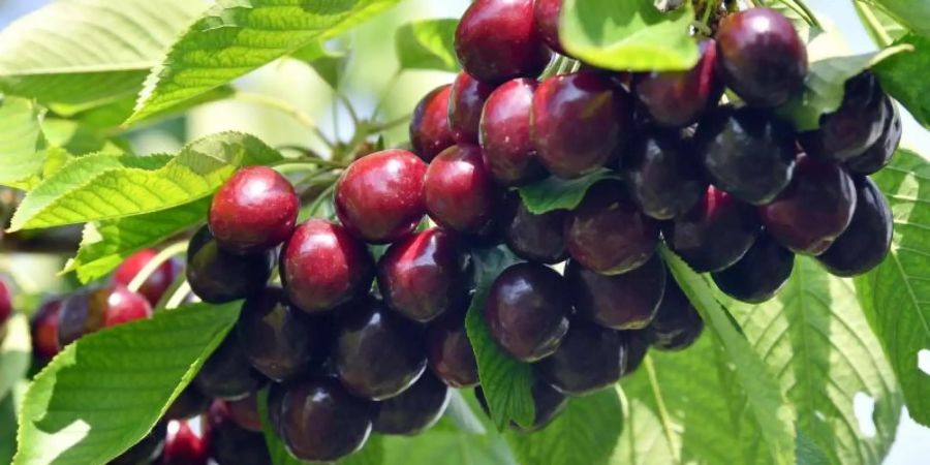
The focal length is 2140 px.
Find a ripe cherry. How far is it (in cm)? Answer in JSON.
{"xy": [862, 234], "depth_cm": 50.7}
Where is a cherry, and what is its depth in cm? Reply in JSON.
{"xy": [579, 122], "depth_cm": 47.3}
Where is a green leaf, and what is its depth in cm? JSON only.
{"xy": [138, 182], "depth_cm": 52.5}
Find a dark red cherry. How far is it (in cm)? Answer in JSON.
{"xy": [510, 133], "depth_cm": 48.8}
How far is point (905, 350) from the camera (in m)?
0.558
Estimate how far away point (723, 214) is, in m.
0.495
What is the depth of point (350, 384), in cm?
53.4
